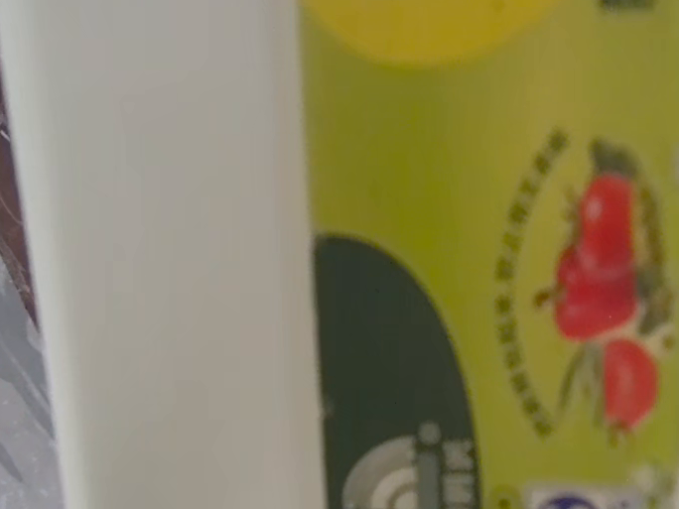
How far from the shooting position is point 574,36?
0.155 feet

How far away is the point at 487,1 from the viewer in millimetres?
49

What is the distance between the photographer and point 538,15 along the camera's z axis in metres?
0.05

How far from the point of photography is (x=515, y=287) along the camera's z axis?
4.9cm

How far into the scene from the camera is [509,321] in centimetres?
4.9

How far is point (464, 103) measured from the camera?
5.0cm

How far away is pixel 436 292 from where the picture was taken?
5.1cm
